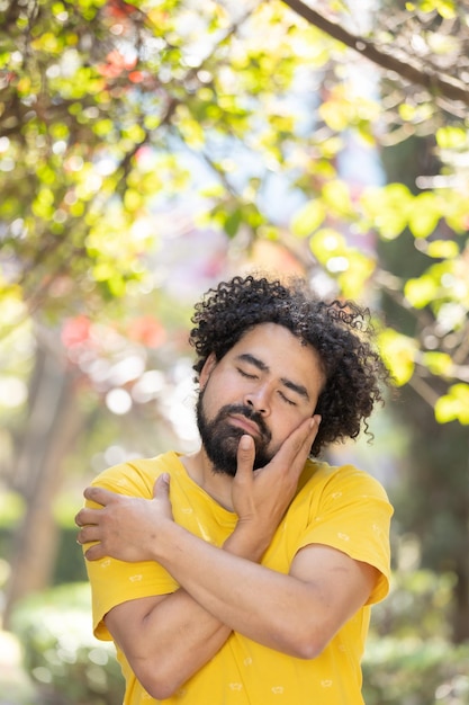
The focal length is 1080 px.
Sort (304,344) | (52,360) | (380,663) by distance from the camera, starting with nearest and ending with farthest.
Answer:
(304,344)
(380,663)
(52,360)

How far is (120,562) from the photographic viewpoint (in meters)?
2.45

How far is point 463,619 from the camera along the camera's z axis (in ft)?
28.9

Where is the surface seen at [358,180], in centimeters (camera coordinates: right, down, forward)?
(161, -223, 1400)

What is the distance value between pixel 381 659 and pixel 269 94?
399 cm

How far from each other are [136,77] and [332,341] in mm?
1876

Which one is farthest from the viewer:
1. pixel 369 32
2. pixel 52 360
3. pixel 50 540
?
pixel 52 360

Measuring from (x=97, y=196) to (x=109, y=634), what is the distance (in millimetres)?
2771

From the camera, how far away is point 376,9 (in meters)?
4.19

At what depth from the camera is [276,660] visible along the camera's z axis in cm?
237

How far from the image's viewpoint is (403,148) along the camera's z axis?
330 inches

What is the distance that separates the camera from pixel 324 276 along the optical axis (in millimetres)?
4973

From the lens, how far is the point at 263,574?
7.49 ft

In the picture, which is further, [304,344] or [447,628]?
[447,628]

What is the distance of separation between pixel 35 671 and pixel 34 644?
226mm

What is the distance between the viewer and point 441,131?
3.86m

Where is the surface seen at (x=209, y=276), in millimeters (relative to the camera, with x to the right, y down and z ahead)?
(-309, -947, 13406)

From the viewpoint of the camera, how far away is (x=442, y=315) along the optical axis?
14.3ft

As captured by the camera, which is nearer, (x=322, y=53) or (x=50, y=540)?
(x=322, y=53)

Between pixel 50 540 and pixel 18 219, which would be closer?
pixel 18 219

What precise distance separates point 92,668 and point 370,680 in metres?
1.93

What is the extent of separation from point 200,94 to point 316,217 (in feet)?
2.29

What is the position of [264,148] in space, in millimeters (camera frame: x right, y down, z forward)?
(138, -925, 4871)
